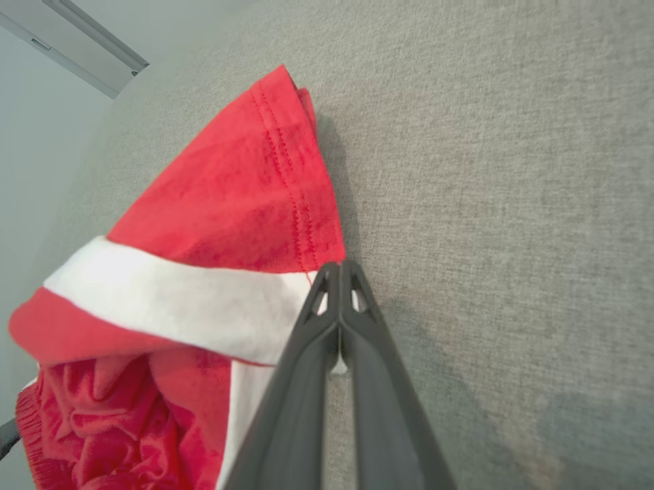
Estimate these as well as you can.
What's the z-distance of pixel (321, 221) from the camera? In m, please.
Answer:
Roughly 0.13 metres.
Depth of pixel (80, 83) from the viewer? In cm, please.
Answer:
Roughly 83 centimetres.
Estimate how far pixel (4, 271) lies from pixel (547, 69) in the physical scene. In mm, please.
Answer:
Roughly 980 millimetres.
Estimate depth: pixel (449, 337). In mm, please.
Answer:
Roughly 114 millimetres.
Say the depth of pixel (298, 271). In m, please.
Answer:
Roughly 0.13 metres.
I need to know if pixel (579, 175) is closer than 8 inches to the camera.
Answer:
Yes.
